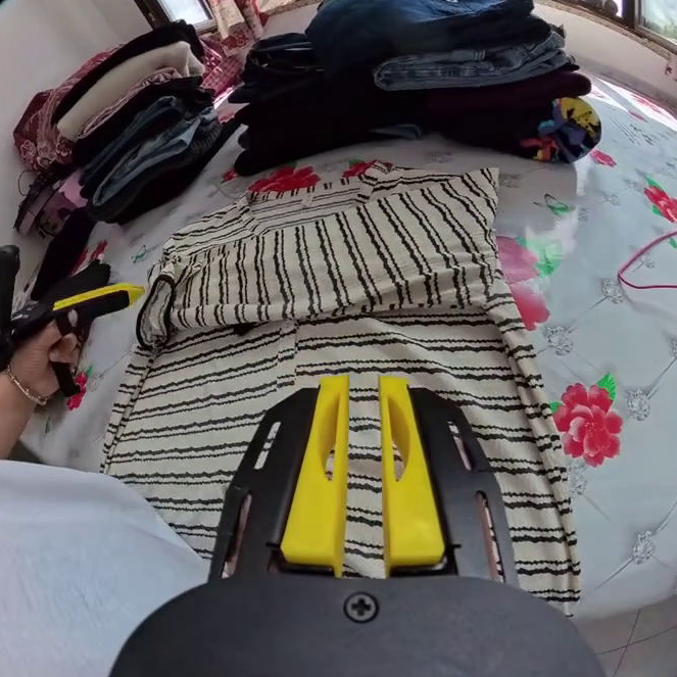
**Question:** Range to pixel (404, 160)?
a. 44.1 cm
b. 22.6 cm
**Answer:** a. 44.1 cm

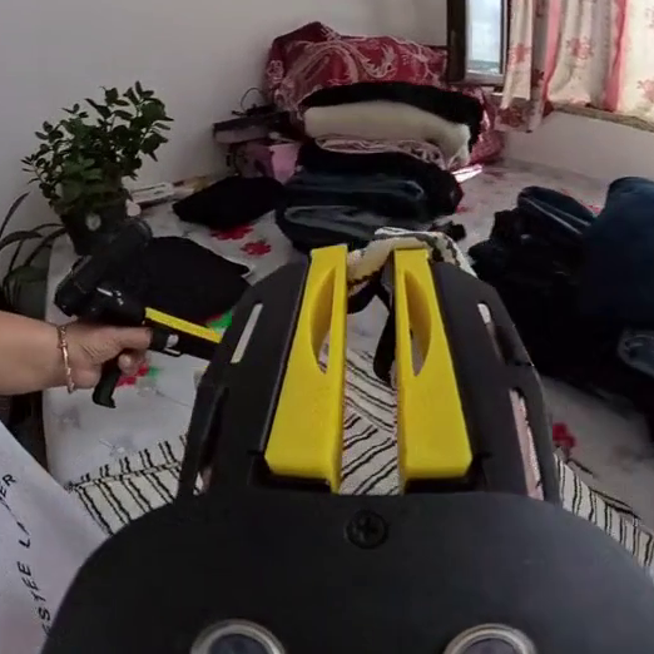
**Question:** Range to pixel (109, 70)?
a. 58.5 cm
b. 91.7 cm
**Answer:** b. 91.7 cm

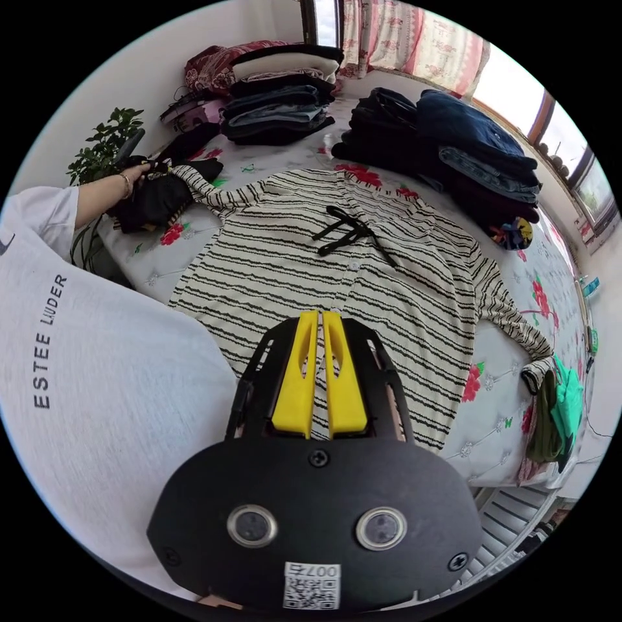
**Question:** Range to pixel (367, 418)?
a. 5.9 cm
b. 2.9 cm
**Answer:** a. 5.9 cm

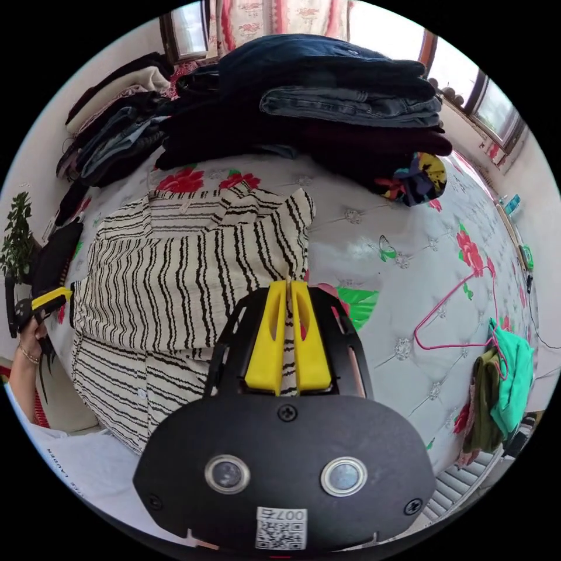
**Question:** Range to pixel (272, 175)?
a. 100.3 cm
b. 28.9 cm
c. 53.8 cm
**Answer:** b. 28.9 cm

